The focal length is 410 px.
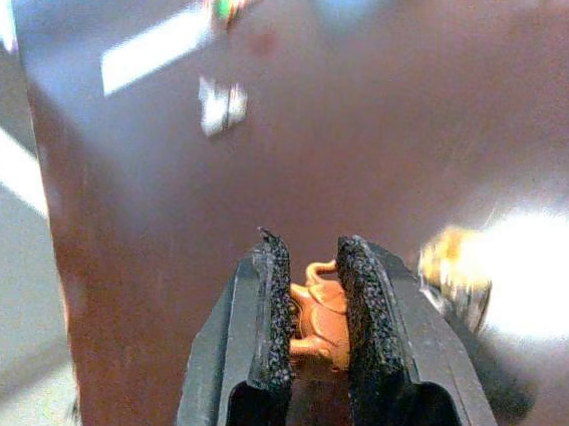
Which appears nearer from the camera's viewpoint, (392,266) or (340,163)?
(392,266)

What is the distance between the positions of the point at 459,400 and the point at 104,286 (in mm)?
156

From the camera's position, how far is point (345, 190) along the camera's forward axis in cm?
16.3

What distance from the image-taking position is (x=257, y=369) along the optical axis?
6.7 centimetres

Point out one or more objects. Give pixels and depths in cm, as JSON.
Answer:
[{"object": "orange key fob", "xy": [318, 316], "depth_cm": 9.0}]

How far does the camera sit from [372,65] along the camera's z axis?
0.210m

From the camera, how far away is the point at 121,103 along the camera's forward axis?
11.28 inches

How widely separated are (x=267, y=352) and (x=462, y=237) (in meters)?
0.089

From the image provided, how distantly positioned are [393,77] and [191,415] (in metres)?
0.180

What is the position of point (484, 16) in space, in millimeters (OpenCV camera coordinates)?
(100, -99, 202)

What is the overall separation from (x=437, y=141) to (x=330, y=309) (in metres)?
0.101

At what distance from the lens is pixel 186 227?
0.599 ft

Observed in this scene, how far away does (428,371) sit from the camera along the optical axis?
0.066m

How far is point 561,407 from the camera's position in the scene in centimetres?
9.8

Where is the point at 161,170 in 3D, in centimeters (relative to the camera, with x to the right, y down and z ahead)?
(-6.7, -2.3, 21.7)

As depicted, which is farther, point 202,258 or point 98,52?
point 98,52

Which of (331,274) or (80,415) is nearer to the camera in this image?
(331,274)

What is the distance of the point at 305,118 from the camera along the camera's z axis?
20.2 centimetres
